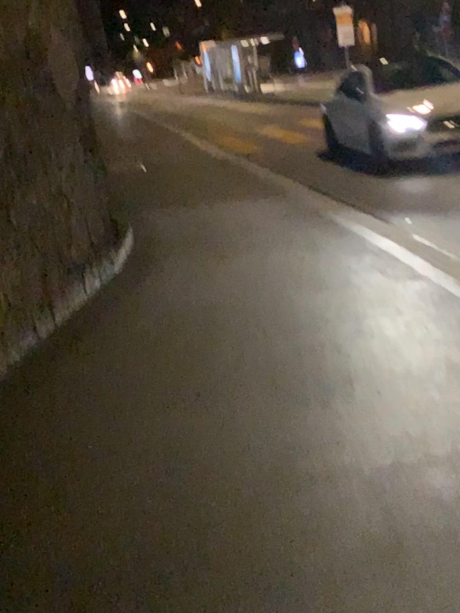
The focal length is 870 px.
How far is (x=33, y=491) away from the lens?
3.42 meters

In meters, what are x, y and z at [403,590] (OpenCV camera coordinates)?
(0.50, 0.82, 2.58)

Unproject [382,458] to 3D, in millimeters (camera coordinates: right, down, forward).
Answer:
(589, 583, 3403)

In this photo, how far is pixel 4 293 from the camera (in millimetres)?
4904

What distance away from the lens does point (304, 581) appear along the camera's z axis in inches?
105

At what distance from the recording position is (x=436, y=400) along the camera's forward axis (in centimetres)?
389

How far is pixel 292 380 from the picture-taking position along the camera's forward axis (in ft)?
14.1

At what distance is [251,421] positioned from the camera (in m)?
3.86

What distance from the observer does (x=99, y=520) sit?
124 inches

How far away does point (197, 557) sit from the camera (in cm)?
286

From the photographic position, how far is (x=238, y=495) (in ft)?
10.6
